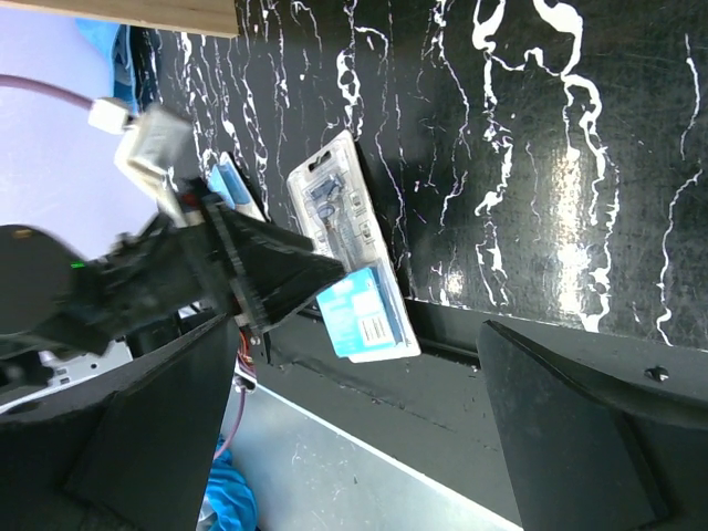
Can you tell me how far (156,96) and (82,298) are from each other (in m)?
0.54

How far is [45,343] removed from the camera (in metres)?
0.23

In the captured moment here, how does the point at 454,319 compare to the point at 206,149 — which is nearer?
the point at 454,319

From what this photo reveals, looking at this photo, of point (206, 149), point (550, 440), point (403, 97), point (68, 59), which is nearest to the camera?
point (550, 440)

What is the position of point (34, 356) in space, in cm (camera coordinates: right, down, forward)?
(-20.7, 5.5, 27.4)

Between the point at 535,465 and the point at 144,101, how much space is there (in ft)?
2.58

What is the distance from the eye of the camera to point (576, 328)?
257mm

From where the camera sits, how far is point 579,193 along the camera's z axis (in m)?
0.24

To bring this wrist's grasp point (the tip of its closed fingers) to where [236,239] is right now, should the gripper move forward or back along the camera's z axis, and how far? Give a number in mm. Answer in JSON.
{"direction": "forward", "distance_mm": 129}

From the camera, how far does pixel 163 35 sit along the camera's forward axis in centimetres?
59.4

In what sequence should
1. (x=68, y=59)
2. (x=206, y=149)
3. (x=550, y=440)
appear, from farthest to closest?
(x=68, y=59), (x=206, y=149), (x=550, y=440)

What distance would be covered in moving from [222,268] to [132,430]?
0.21 metres

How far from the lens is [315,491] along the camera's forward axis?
552 millimetres

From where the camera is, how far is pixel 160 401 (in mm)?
94

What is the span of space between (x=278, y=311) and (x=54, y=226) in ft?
2.00

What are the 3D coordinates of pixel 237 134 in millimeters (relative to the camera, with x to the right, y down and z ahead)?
(-141, -158, 502)

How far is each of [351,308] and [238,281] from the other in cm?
12.6

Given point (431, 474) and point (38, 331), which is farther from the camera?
point (431, 474)

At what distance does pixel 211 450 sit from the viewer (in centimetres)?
12.5

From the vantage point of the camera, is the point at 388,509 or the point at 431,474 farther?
the point at 388,509

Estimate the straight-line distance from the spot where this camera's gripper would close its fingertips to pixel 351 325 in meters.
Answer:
0.24

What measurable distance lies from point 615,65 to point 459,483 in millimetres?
315

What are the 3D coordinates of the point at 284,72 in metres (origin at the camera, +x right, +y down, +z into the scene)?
(-0.070, -0.189, 0.412)

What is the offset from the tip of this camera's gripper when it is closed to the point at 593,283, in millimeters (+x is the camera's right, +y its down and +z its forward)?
(136, -12, 96)

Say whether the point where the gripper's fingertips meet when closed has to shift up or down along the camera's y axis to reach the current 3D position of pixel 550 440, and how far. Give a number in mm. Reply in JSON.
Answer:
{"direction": "down", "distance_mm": 17}

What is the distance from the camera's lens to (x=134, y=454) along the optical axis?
8.4cm

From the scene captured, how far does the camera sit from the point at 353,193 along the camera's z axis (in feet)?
1.23
